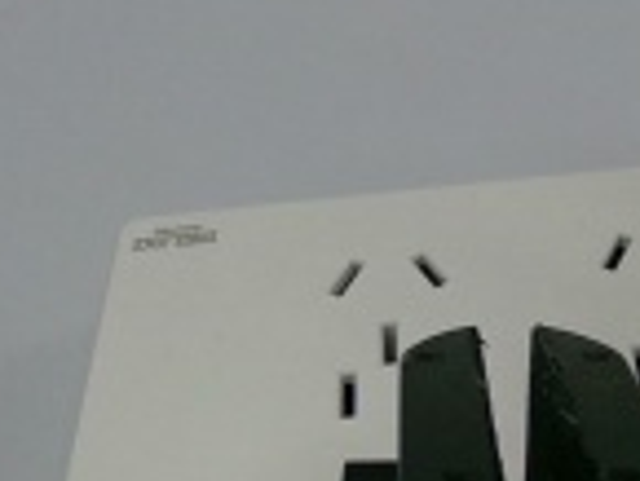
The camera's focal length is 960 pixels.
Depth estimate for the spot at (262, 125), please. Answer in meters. 0.231
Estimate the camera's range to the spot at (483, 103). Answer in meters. 0.222
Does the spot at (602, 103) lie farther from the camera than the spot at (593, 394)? yep
